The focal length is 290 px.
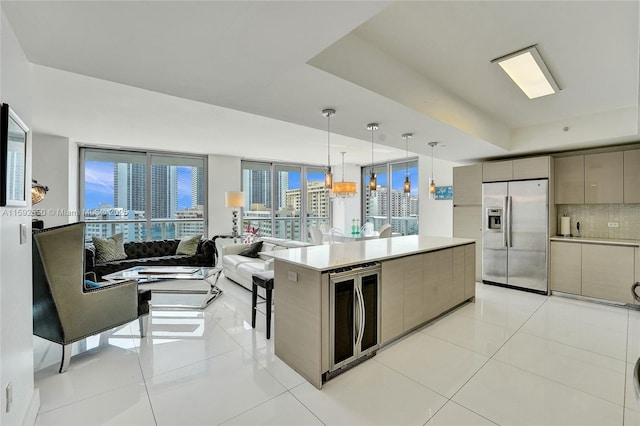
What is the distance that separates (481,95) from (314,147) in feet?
12.2

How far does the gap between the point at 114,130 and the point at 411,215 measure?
262 inches

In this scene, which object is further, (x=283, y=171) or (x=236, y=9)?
(x=283, y=171)

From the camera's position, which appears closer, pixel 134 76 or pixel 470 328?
pixel 134 76

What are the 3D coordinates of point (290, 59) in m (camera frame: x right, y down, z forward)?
(-0.19, -1.00, 1.89)

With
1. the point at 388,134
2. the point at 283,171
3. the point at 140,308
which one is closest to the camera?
the point at 140,308

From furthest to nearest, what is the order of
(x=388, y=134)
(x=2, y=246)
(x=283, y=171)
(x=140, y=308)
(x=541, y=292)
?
(x=283, y=171)
(x=541, y=292)
(x=388, y=134)
(x=140, y=308)
(x=2, y=246)

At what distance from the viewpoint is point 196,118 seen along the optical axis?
4.38 m

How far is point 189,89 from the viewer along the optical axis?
2.35m

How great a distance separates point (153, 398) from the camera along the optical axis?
6.68 ft

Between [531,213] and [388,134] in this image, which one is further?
[531,213]

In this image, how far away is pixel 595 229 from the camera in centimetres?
450

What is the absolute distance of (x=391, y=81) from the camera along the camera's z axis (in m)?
2.57

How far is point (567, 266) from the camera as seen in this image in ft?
14.2

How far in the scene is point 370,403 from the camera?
1.98 metres

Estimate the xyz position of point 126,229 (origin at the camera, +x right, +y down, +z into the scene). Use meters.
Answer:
(-4.29, 0.37, 6.47)

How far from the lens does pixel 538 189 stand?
177 inches

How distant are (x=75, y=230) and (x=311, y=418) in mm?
2377

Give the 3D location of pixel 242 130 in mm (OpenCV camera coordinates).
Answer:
(-1355, -1442, 5098)

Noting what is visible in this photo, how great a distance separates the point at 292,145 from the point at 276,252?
3.91 m

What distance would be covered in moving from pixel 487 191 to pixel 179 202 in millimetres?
6602

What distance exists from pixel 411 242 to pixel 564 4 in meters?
2.53

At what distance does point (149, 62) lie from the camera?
189 cm
